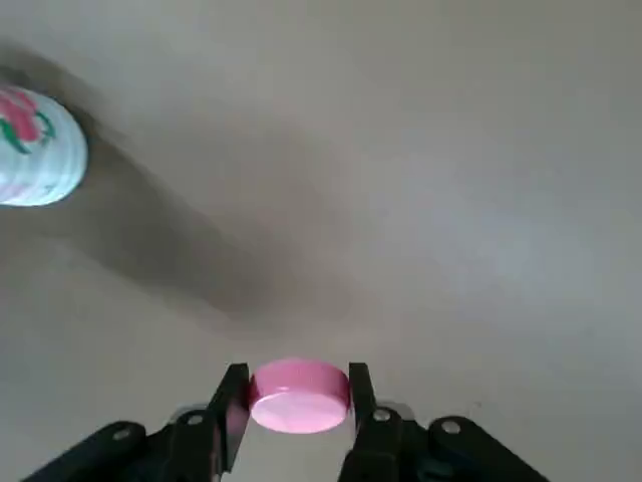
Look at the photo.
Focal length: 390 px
> Find: distance between gripper tips and the pink cap.
0.7 inches
